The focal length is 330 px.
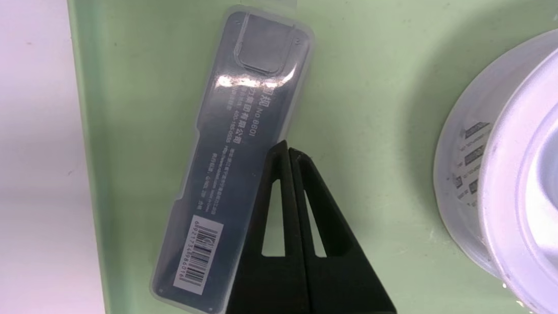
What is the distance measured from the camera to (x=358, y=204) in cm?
14.3

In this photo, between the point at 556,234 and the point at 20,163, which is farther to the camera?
the point at 20,163

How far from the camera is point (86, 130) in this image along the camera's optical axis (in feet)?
0.48

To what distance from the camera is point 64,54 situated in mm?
143

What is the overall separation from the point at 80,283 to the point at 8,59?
0.11m

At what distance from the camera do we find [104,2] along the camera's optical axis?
0.14 metres

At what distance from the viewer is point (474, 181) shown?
11.6cm

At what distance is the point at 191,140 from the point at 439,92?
0.10m

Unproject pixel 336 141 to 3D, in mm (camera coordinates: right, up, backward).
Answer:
(24, 6, -139)

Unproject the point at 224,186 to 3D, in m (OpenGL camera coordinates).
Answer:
(-0.023, -0.013, -0.139)

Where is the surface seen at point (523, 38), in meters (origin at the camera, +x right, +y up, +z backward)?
(0.092, 0.045, -0.130)

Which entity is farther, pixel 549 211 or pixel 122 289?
pixel 122 289

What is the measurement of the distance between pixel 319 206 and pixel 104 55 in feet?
0.36

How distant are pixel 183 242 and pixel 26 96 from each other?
0.10 metres

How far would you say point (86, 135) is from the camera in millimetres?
147

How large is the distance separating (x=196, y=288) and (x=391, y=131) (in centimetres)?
10.7

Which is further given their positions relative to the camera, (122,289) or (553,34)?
(122,289)

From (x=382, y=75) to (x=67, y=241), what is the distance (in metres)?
0.17

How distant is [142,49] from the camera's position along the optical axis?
13.8 cm

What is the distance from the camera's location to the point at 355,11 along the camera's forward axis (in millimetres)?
132

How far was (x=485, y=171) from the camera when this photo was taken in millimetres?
103
